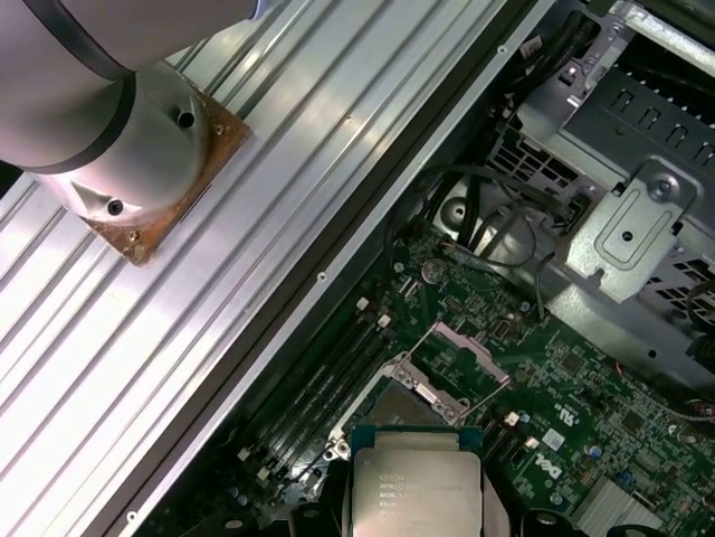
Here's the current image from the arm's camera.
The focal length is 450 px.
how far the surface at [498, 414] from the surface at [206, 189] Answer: 0.305 metres
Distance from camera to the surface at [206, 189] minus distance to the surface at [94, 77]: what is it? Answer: 0.167 metres
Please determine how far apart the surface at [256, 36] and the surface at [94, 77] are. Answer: 0.226 metres
